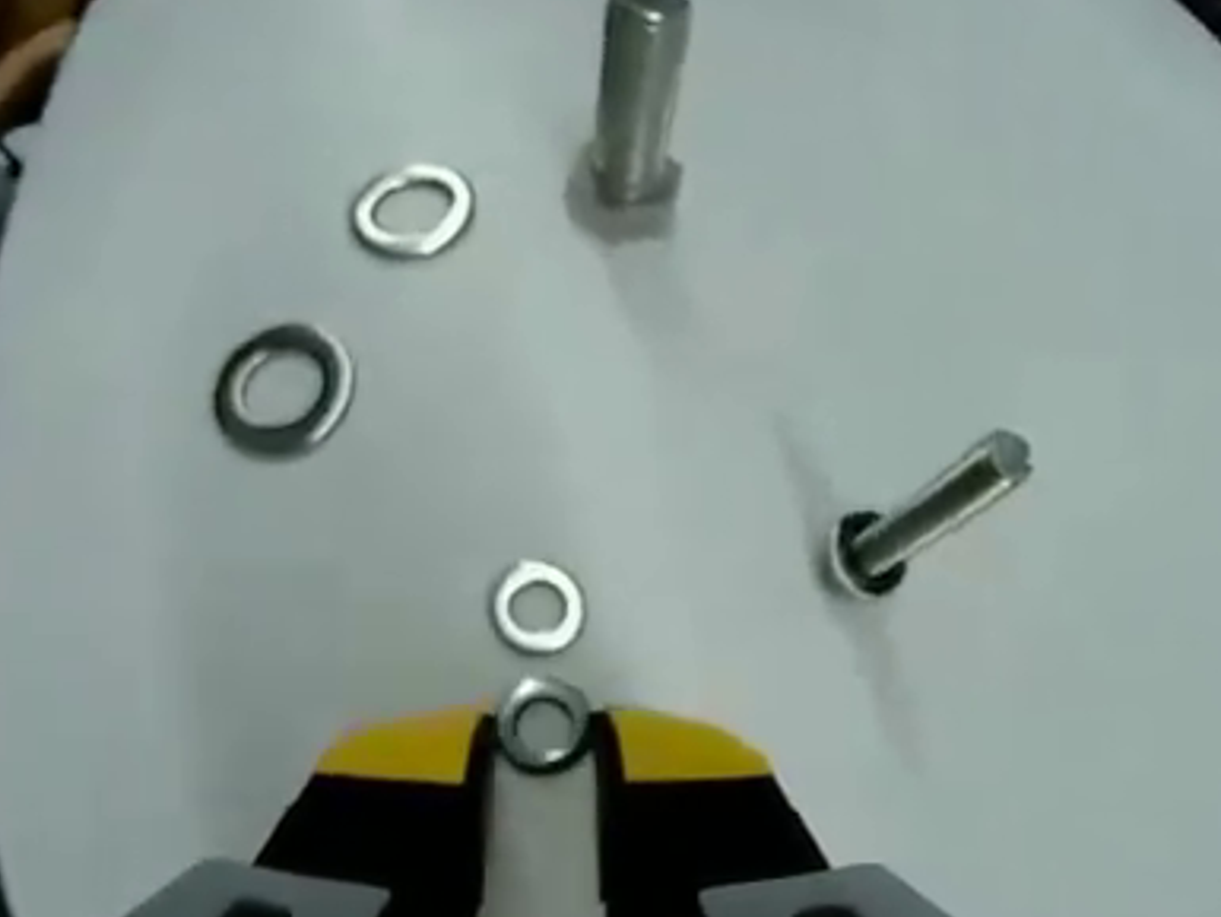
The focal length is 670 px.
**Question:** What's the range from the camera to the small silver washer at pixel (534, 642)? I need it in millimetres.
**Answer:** 129 mm

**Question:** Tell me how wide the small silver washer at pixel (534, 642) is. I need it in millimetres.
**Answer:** 18 mm

